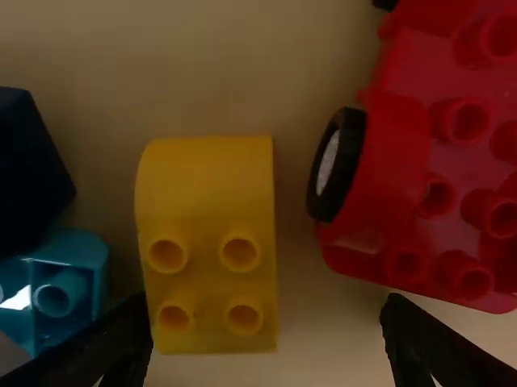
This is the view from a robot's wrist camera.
1. By how much, and which way, is the dark block at (27, 172) off to the side of the gripper?
Roughly 0.055 m left.
2. Which direction along each gripper axis, and how far, to get the fingertips on the teal block at (60, 287)?
Go 0.051 m left, 0.019 m up and 0.011 m back.
3. Sideways distance, fingertips to the yellow curved block at (212, 243)?
For the yellow curved block at (212, 243): 0.012 m left.
4. Along the hand's up/down axis, how far is the yellow curved block at (212, 243) from the gripper's pointing line?
Approximately 0.032 m up.
5. Find how much the dark block at (27, 172) is above or below the end effector axis, per the wrist camera.
Nudge it 0.046 m up.
